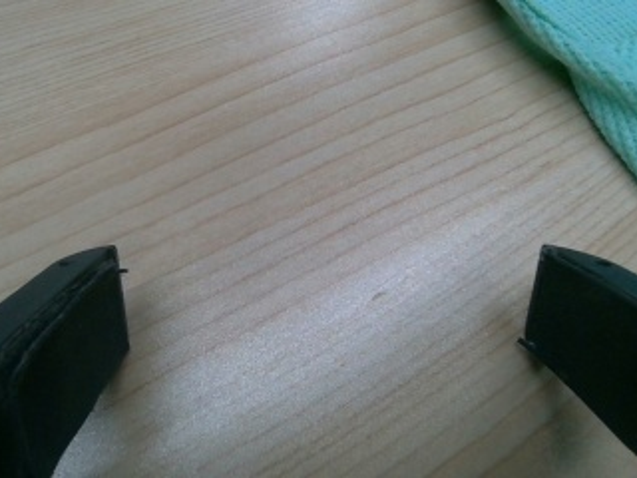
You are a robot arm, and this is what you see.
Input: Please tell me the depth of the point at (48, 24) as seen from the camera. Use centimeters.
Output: Approximately 14.1 cm.
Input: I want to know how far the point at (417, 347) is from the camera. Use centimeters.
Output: Approximately 10.1 cm.
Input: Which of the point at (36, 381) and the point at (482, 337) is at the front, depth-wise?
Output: The point at (36, 381).
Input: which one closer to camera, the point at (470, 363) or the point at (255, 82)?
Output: The point at (470, 363).
